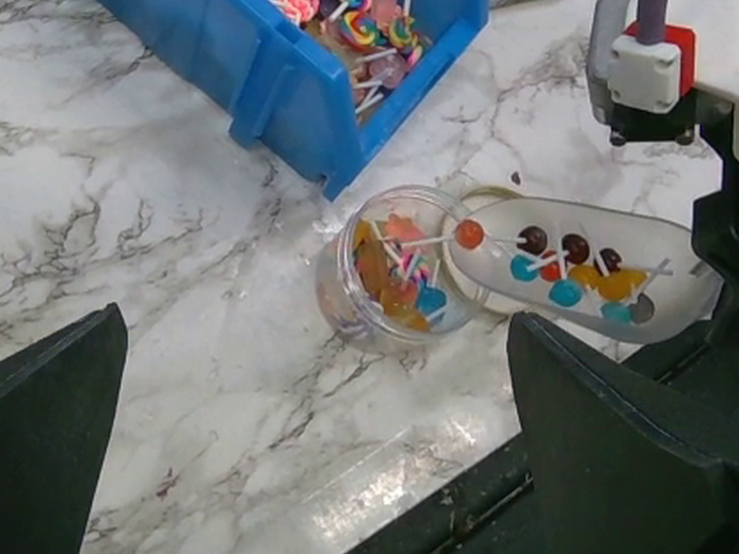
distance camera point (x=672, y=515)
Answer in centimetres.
7.8 cm or so.
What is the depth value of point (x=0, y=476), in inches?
Looks like 3.7 in.
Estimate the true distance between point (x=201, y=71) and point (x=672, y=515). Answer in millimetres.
Looks like 360 mm.
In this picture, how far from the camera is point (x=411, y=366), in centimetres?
About 40.9 cm from the camera.
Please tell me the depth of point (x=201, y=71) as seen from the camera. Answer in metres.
The camera is 0.384 m from point (x=201, y=71).
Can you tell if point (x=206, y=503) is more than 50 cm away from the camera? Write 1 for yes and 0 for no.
0
